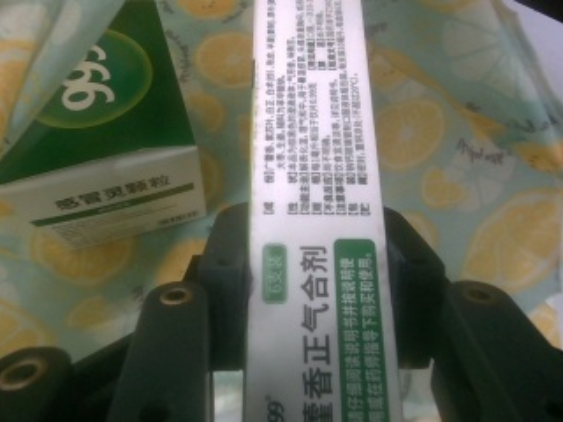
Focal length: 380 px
- What distance is pixel (365, 250) from the camera at?
- roughly 7.1 cm
- What distance is pixel (322, 71) from the camera at?
- roughly 8.6 cm
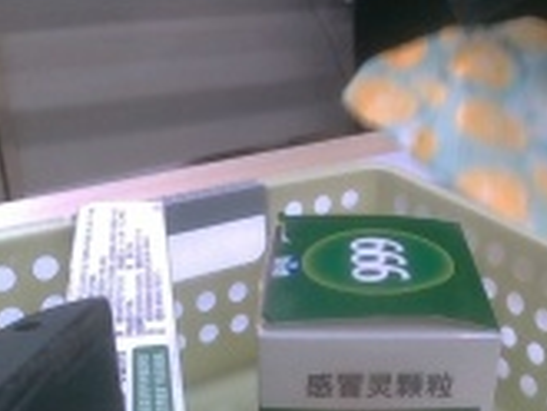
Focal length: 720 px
- What distance is pixel (306, 48) from the camera at?
- roughly 184.6 cm
- What distance is pixel (51, 120) from the camera at?
- roughly 158.2 cm
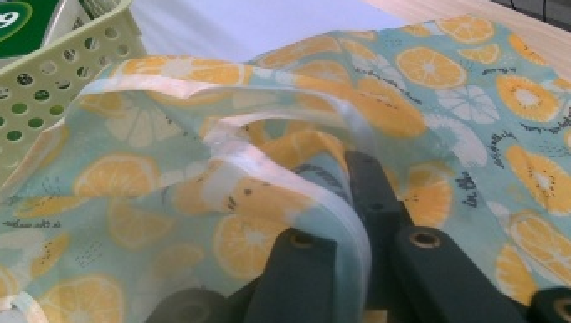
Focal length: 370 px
- What distance is pixel (429, 35) from the camera at?
- roughly 29.4 cm
- What distance is pixel (220, 25) from the camera at?
- roughly 35.1 cm
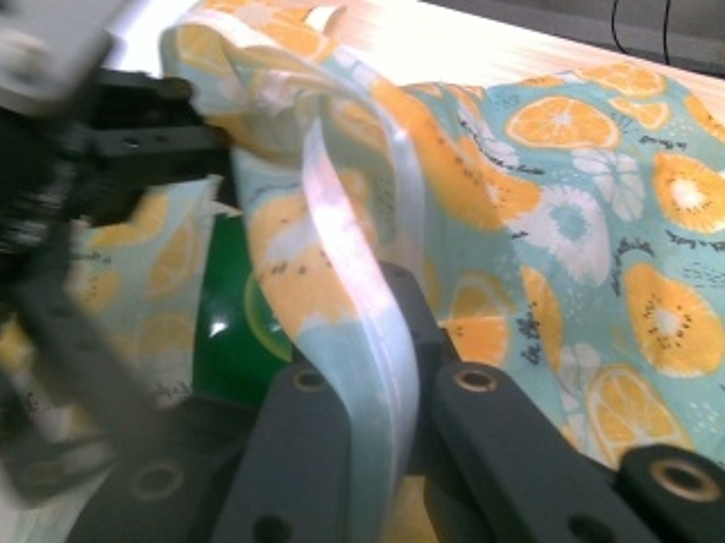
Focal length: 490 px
- What distance is pixel (630, 277) from the camera at?
- roughly 23.5 cm
- What distance is pixel (644, 378) from the camera at?
- roughly 21.2 cm
